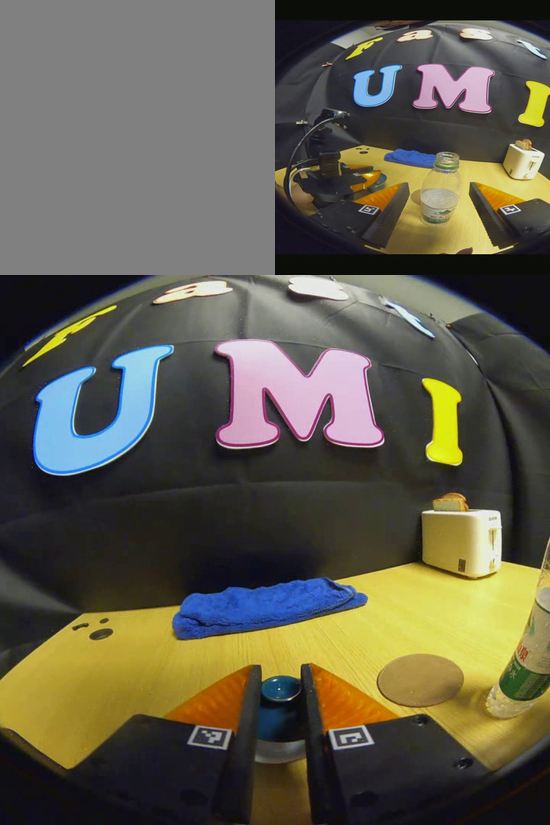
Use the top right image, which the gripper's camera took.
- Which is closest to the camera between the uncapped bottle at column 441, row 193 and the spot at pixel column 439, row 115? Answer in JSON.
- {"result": "uncapped bottle at column 441, row 193"}
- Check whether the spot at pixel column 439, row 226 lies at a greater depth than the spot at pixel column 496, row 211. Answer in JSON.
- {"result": true}
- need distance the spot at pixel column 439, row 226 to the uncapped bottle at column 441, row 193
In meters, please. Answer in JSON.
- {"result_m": 0.153}
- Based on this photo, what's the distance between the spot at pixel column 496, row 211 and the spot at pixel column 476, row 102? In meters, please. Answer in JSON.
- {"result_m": 0.539}
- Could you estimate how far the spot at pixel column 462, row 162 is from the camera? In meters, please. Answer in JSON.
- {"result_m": 0.590}
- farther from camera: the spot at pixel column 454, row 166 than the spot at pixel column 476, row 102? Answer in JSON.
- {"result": false}
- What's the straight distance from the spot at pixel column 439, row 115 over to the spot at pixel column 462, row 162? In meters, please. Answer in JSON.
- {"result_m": 0.319}
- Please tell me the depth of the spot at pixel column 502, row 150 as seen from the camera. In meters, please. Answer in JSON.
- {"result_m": 0.495}
